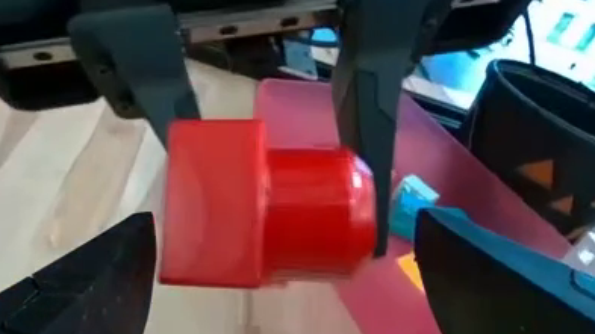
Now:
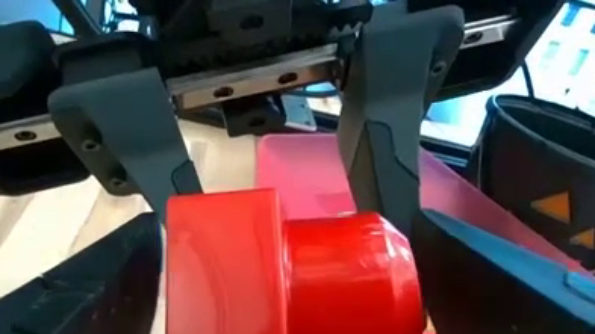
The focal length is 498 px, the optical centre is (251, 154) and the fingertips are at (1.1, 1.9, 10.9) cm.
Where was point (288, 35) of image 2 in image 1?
out of view
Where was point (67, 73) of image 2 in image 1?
[84, 1]
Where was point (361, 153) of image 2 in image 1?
[348, 98]
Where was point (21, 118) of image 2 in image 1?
[40, 39]
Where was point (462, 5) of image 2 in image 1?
out of view
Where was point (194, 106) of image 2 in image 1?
[201, 41]
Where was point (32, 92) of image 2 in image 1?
[50, 16]
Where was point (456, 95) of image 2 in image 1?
[444, 52]
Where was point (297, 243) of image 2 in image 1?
[278, 167]
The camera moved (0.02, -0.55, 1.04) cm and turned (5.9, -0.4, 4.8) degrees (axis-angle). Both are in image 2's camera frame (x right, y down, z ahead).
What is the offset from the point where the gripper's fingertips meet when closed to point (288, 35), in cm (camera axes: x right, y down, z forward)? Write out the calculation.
Same point in image 1: out of view, so can't triangulate
Depth ≈ 14.3 cm
Right of the camera = (x − centre x) × depth ÷ focal length = (288 − 251) × 14.3 ÷ 498 = 1.1 cm
Down from the camera = (y − centre y) × depth ÷ focal length = (35 − 154) × 14.3 ÷ 498 = -3.4 cm
From the fingertips = (right, down, depth) − fingertips = (1.1, -3.4, 14.3) − (1.1, 1.9, 10.9) = (0.0, -5.3, 3.4) cm
Between the fingers? no
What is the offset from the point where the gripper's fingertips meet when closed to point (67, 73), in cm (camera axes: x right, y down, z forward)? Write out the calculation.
Same point in image 1: (84, 1)
Lens distortion: small
Without the rotation = (84, 1) rotated by (-5.9, 0.4, -4.8) degrees = (82, 70)
Shift in x = 82 − 67 = 15 px
Pixels from centre = 82 − 251 = -169 px
Depth = (focal length × move right − pixels from centre × move ahead) ÷ shift = (498 × 0.02 − (-169) × 1.04) ÷ 15 = (9.96 − (-175.76)) ÷ 15 = 185.72 ÷ 15 = 12.4 cm
Right of the camera = (x − centre x) × depth ÷ focal length = (67 − 251) × 12.4 ÷ 498 = -4.6 cm
Down from the camera = (y − centre y) × depth ÷ focal length = (73 − 154) × 12.4 ÷ 498 = -2.0 cm
From the fingertips = (right, down, depth) − fingertips = (-4.6, -2.0, 12.4) − (1.1, 1.9, 10.9) = (-5.7, -3.9, 1.5) cm
Between the fingers? no
